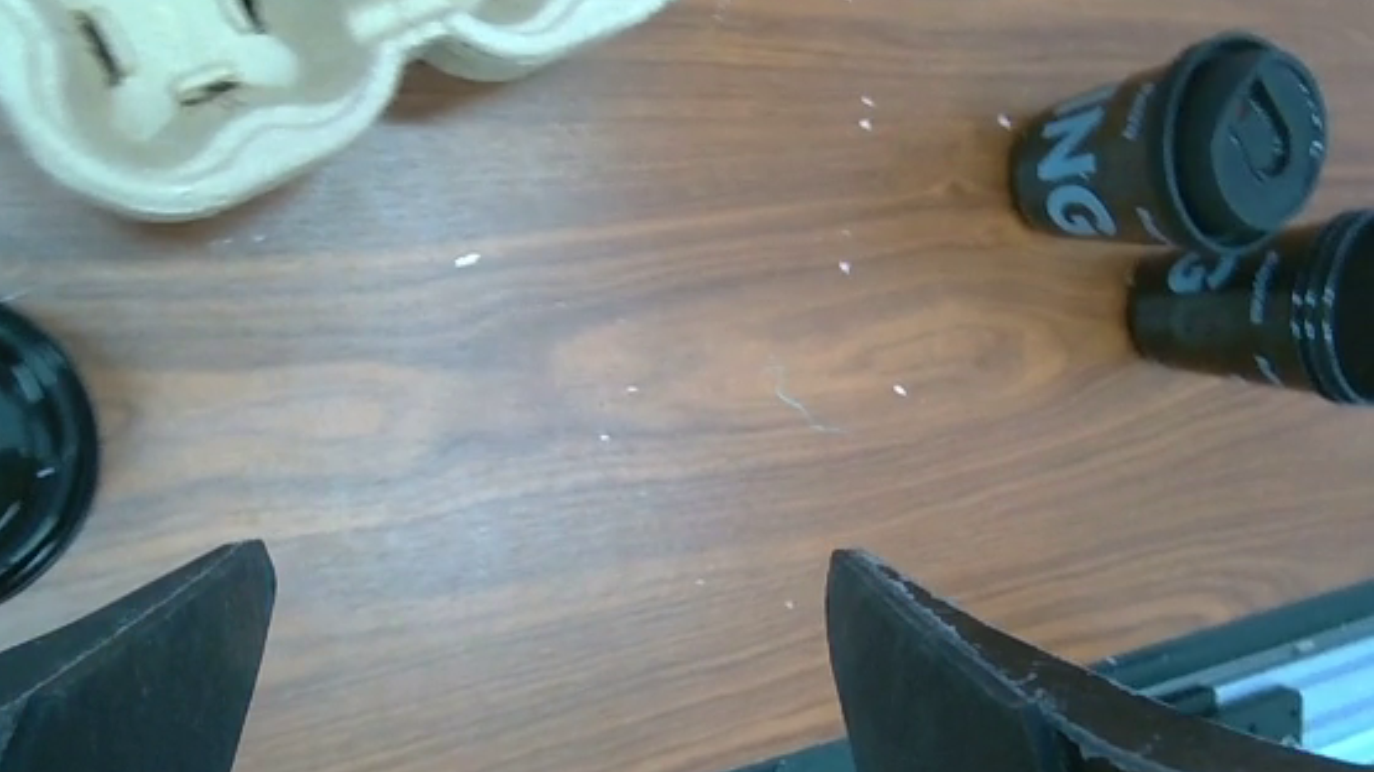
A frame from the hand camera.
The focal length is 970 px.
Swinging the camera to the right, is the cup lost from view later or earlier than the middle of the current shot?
later
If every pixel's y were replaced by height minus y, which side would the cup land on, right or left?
right
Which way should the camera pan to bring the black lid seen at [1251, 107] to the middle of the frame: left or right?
right
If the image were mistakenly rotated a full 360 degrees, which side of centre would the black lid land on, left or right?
right
